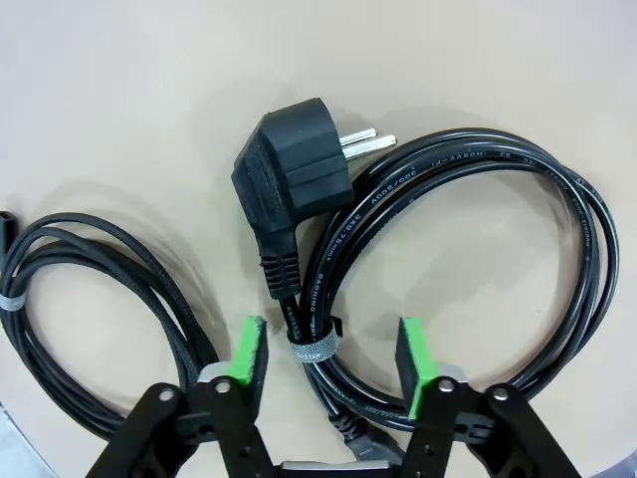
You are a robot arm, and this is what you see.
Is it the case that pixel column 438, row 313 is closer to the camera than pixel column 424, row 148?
no
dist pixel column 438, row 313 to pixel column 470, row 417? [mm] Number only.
66
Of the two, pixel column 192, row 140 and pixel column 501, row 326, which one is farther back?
pixel column 501, row 326
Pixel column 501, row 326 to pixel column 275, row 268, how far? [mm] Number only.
110
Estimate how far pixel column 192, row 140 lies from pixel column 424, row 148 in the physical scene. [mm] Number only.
89
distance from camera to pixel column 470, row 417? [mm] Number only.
93
